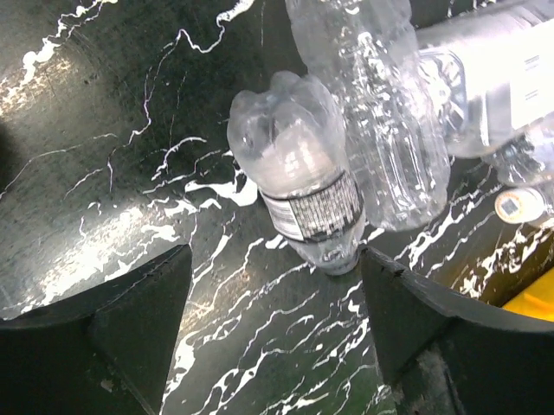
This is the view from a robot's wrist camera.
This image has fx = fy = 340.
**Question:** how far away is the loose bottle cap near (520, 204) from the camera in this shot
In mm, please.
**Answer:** The camera is separated from the loose bottle cap near (520, 204) by 295 mm.

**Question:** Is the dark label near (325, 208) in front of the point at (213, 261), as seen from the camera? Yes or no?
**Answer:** yes

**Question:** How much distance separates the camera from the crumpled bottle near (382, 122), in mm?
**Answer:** From where the picture was taken, the crumpled bottle near (382, 122) is about 193 mm away.

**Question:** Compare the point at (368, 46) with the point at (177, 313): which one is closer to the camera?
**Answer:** Of the point at (368, 46) and the point at (177, 313), the one in front from the camera's view is the point at (177, 313).

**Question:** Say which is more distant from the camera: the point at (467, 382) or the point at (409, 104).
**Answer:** Seen from the camera, of the point at (467, 382) and the point at (409, 104) the further one is the point at (409, 104).

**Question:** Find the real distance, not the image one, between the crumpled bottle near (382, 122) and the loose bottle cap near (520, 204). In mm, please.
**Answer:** The vector from the crumpled bottle near (382, 122) to the loose bottle cap near (520, 204) has a length of 190 mm.

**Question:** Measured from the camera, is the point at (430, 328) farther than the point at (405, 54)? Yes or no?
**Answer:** no

